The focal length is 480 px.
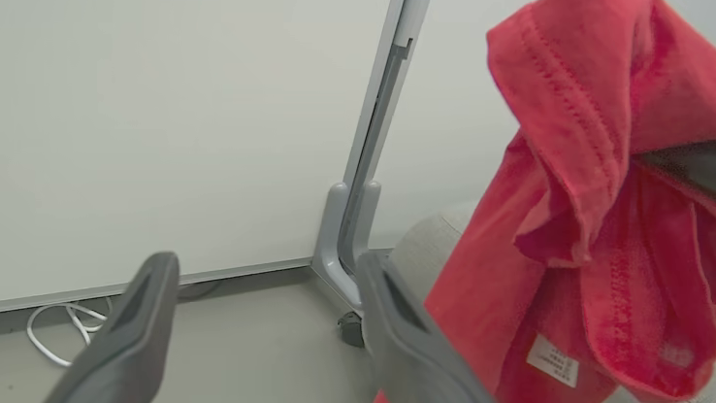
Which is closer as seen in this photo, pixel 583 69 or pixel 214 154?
pixel 583 69

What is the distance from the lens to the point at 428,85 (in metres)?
0.89

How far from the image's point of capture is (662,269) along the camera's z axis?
18.2cm

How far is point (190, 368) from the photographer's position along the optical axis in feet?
2.30

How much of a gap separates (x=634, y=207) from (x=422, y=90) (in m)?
0.73

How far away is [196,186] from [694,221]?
654mm

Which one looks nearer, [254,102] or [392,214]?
[254,102]

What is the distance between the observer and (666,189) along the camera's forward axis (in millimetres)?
180

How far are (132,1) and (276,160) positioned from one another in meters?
0.32

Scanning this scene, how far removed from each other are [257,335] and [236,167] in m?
0.30

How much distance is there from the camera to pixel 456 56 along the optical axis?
2.928 ft

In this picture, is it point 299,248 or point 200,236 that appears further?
point 299,248

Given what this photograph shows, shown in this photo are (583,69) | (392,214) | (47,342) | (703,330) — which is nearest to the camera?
(583,69)

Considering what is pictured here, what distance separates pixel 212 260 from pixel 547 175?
73.0cm

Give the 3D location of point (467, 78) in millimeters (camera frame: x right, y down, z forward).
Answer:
(198, -226, 932)

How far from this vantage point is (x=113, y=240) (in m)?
0.68

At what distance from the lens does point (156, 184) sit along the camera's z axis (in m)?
0.68

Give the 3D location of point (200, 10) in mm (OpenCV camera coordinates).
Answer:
(-203, -248, 604)

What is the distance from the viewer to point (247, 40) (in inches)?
26.06

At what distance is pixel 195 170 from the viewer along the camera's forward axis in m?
0.70

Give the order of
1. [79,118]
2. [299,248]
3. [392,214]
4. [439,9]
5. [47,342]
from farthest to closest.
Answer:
[392,214] > [299,248] > [439,9] > [47,342] > [79,118]

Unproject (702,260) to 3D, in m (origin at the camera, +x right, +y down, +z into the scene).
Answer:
(0.118, 0.021, 0.178)

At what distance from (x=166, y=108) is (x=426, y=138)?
0.51m
